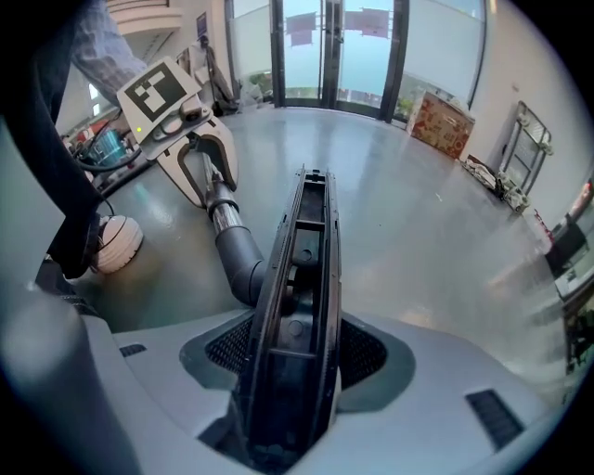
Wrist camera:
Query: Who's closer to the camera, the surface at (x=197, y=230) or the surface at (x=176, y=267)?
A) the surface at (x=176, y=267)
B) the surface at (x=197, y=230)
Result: A
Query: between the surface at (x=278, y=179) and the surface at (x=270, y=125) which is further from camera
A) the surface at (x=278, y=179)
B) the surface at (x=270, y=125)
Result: B
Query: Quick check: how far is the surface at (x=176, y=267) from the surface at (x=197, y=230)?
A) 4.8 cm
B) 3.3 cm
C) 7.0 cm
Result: C
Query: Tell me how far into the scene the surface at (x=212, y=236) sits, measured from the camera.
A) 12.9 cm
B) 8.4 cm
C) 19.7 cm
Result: C
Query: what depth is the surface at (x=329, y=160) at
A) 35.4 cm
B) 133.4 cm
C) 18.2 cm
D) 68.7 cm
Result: A
